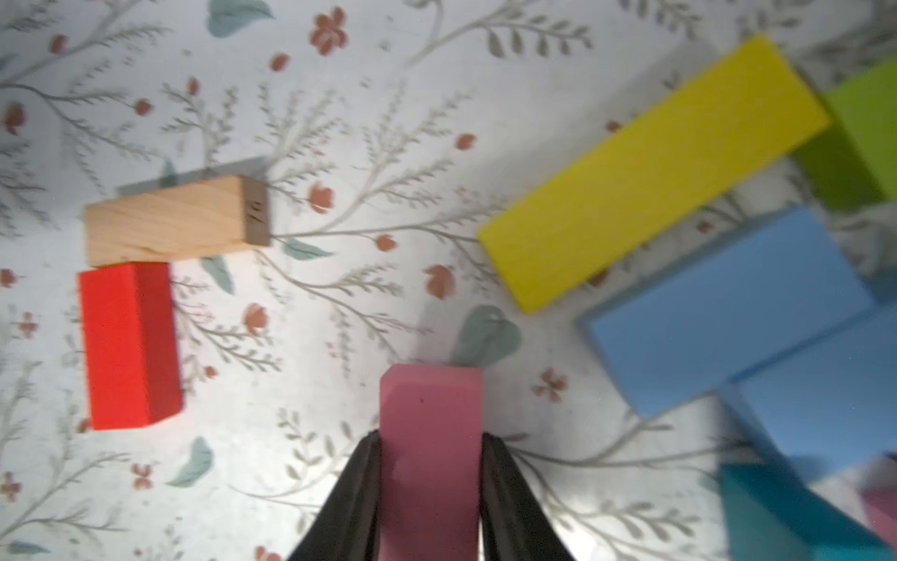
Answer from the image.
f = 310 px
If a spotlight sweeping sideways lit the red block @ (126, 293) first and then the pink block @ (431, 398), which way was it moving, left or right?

right

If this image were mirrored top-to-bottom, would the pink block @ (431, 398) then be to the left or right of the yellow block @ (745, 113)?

left

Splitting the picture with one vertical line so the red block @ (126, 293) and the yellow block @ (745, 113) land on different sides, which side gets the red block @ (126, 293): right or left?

left

